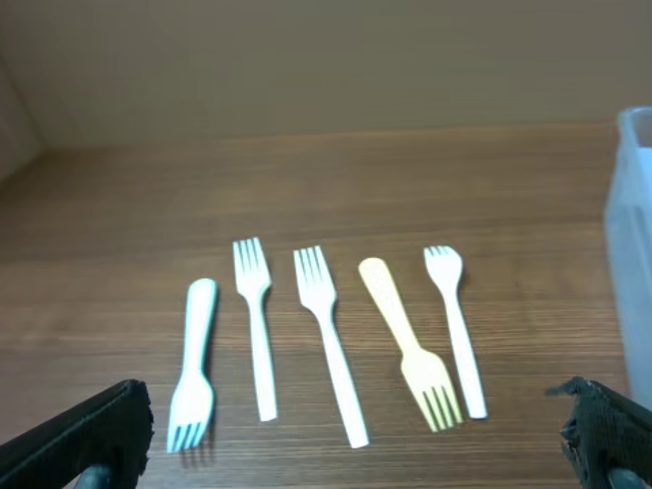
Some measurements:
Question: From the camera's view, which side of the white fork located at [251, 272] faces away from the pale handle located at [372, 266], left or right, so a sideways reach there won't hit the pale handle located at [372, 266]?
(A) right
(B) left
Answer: B

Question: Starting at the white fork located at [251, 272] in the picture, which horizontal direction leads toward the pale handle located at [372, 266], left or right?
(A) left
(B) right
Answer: B

